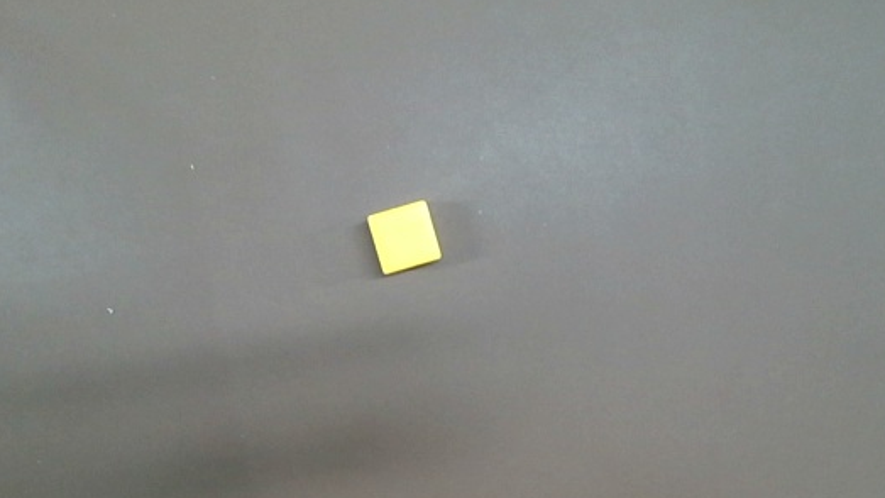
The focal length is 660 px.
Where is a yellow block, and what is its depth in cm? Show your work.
Position in the image: (403, 234)
Endpoints: (376, 245), (434, 229)
Size in the image = √((434 - 376)² + (245 - 229)²) = 60 px
Real size ≈ 5.2 cm
Distance = focal length × real size / size in the image = 660 × 5.2 / 60 = 57.2 cm
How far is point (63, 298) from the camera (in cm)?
59.3
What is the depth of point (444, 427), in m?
0.61
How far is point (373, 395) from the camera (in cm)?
61.0
